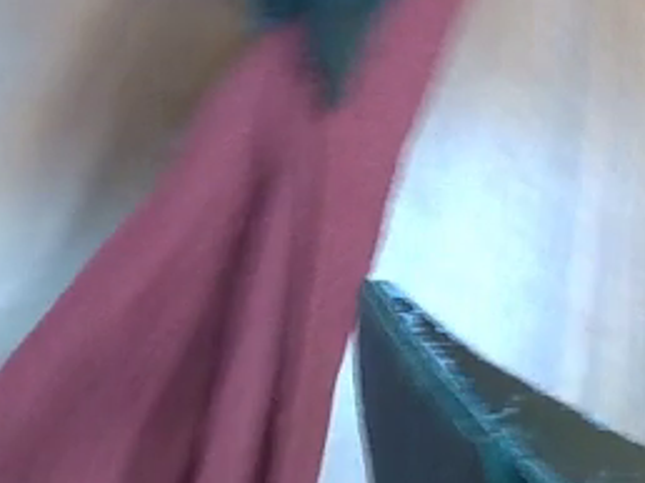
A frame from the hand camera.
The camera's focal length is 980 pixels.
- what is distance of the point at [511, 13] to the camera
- 14.1 inches
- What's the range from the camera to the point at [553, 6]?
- 14.3 inches
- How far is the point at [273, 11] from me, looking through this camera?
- 9.6 inches
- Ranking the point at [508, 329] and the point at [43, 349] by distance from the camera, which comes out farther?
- The point at [508, 329]
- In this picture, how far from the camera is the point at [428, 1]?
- 12.7 inches
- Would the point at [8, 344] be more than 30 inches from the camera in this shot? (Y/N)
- N
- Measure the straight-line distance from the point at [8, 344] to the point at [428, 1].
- 6.9 inches
